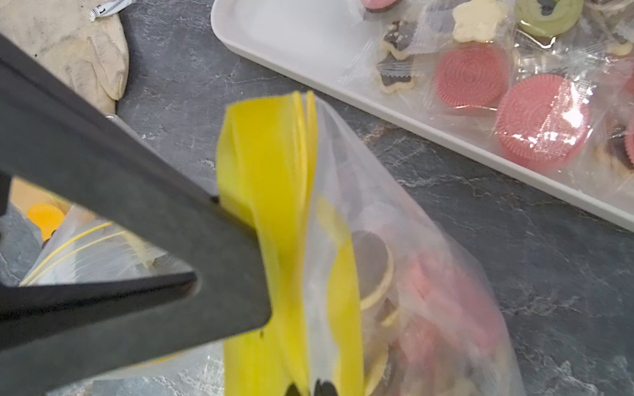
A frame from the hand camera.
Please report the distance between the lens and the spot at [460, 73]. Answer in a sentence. From the viewpoint of this photo, the spot at [460, 73] is 24.8 cm away.
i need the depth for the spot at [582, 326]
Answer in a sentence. The spot at [582, 326] lies at roughly 22.4 cm from the camera.
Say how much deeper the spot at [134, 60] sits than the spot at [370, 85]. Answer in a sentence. How much farther the spot at [134, 60] is than the spot at [370, 85] from the camera: 7.7 cm.
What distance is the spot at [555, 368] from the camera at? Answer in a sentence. Along the camera's viewing axis, the spot at [555, 368] is 22.4 cm out.
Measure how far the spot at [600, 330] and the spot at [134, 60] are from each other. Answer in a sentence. The real-world distance between the spot at [600, 330] and the spot at [134, 60] is approximately 38.5 cm.
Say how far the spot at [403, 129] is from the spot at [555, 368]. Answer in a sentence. The distance of the spot at [403, 129] from the spot at [555, 368] is about 15.1 cm.
